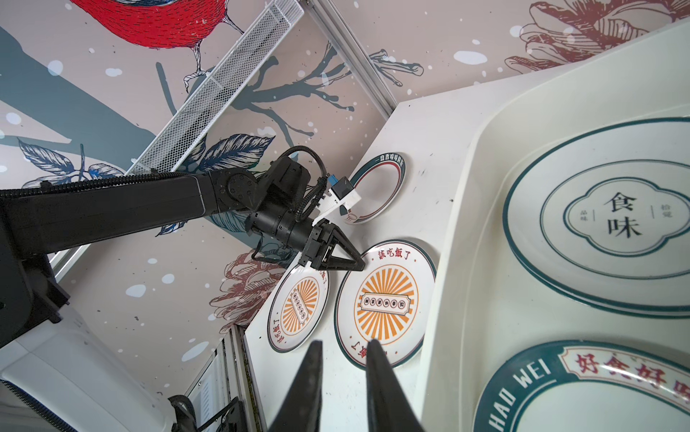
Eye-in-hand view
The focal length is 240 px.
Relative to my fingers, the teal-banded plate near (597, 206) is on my right.
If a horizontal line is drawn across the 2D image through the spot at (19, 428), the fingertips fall above it.
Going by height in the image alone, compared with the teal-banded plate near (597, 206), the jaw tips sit lower.
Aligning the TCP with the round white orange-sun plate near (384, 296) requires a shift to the right.
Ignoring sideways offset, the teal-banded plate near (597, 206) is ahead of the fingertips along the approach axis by 15 centimeters.
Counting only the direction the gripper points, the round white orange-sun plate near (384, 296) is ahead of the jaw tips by 21 centimeters.
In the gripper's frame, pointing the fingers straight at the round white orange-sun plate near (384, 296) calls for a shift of 7 centimeters to the right and 19 centimeters down.
